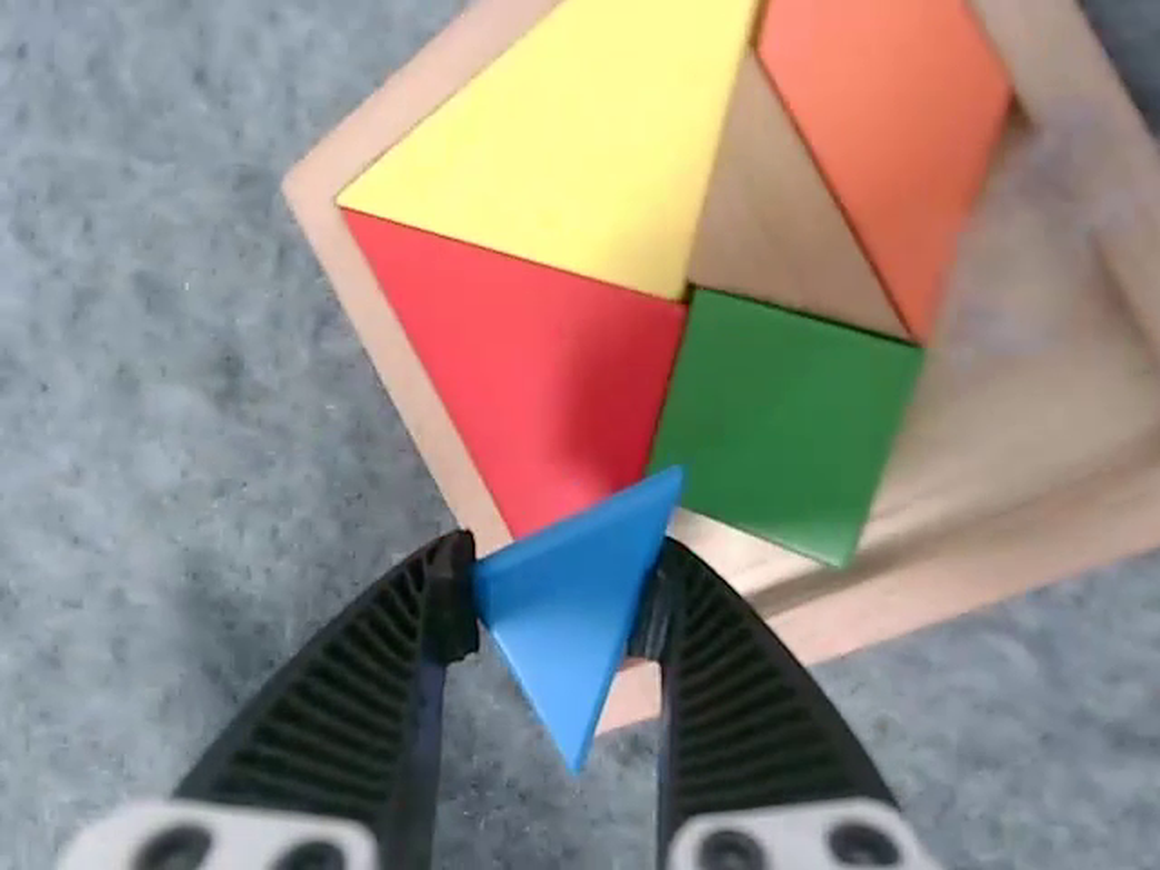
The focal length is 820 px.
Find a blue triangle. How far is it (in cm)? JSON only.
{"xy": [570, 626], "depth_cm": 11.7}
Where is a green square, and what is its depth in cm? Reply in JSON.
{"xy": [791, 415], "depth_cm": 12.6}
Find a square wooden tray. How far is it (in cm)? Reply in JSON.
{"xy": [908, 589], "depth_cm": 12.5}
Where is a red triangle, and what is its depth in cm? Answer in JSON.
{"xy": [544, 372], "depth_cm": 14.2}
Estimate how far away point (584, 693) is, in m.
0.12
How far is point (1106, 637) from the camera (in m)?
0.12
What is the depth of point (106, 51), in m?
0.17
